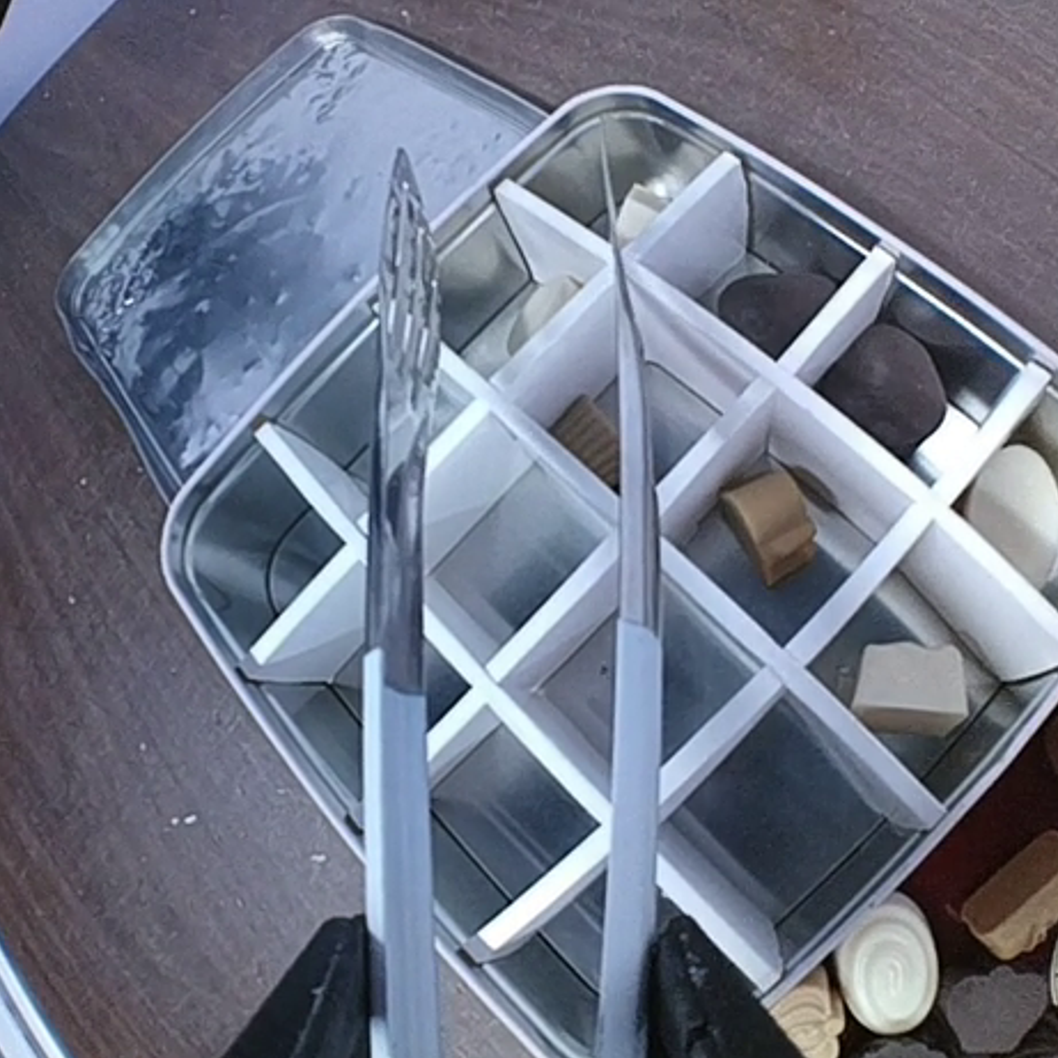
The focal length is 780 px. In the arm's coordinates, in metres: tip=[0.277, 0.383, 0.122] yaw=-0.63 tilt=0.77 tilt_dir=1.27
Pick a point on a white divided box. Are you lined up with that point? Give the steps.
White divided box: at (795, 811)
Spot straight below the gripper: (510, 953)
Offset right in the image ≈ 0.042 m
Offset up in the image ≈ 0.012 m
Image right, in the arm's axes = (cos(yaw), sin(yaw)) = (cos(-0.63), sin(-0.63)) = (0.808, -0.589)
Image up, in the arm's axes = (-sin(yaw), cos(yaw)) = (0.589, 0.808)
Move = offset right × image right + offset up × image up = 0.042 × (0.808, -0.589) + 0.012 × (0.589, 0.808) = (0.041, -0.015) m
Goal = tip + move = (0.277, 0.383) + (0.041, -0.015) = (0.318, 0.368) m
Distance to move = √(0.041² + (-0.015)²) = 0.044 m
Lined up (within 0.02 m)? 0.044 ≥ 0.02, so no
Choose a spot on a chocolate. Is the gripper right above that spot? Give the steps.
Chocolate: at (1045, 880)
Spot straight below the gripper: (510, 953)
Offset right in the image ≈ 0.102 m
Offset up in the image ≈ -0.011 m (as if seen from straight overhead; perspective puts the point's pixel above the landing spot)
Image right, in the arm's axes = (cos(yaw), sin(yaw)) = (cos(-0.63), sin(-0.63)) = (0.808, -0.589)
Image up, in the arm's axes = (-sin(yaw), cos(yaw)) = (0.589, 0.808)
Move = offset right × image right + offset up × image up = 0.102 × (0.808, -0.589) + (-0.011) × (0.589, 0.808) = (0.076, -0.069) m
Goal = tip + move = (0.277, 0.383) + (0.076, -0.069) = (0.353, 0.314) m
Distance to move = √(0.076² + (-0.069)²) = 0.103 m
Lined up (within 0.02 m)? 0.103 ≥ 0.02, so no
